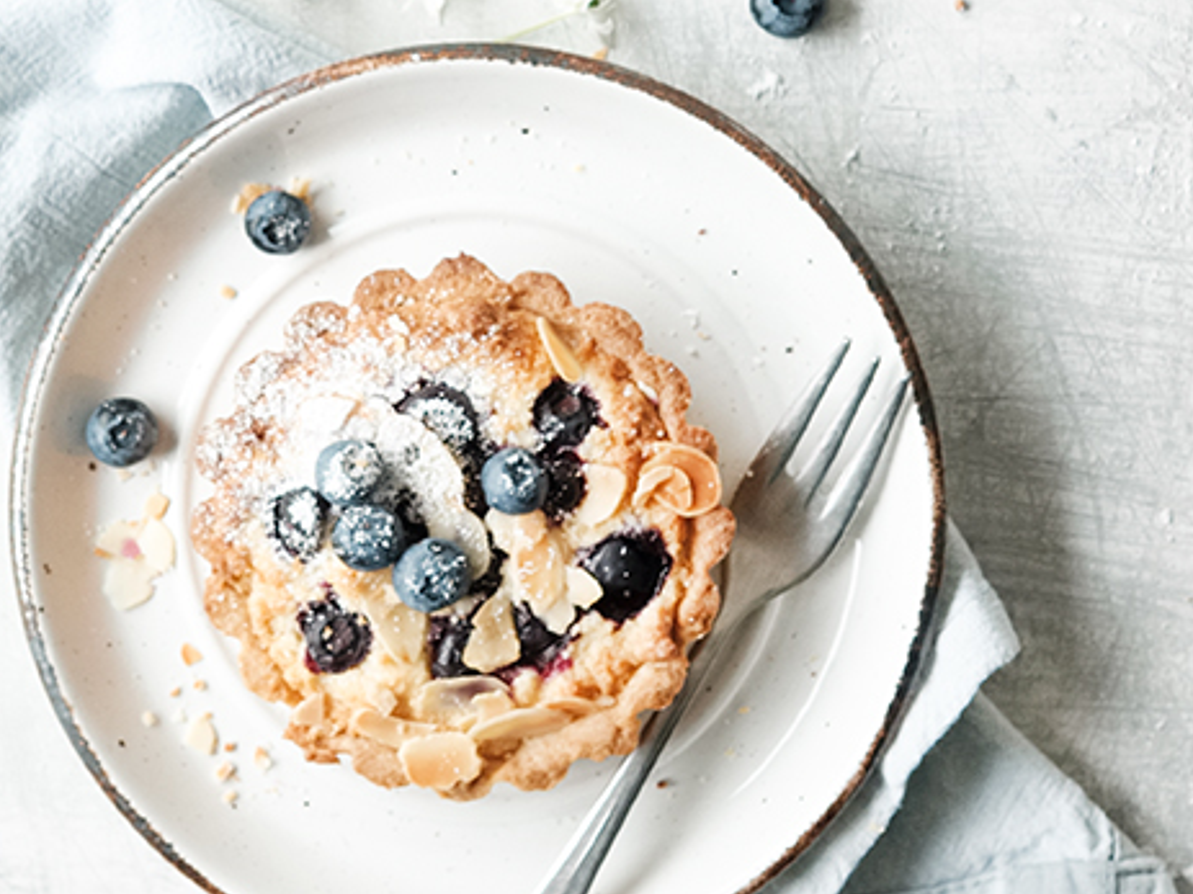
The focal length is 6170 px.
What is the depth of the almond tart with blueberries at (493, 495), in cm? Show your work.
Endpoints: (463, 253), (459, 801)
True size ≈ 11.7 cm
Size in pixels = √((463 - 459)² + (801 - 253)²) = 548 px
Distance = focal length × true size / size in pixels = 6170 × 11.7 / 548 = 131.7 cm
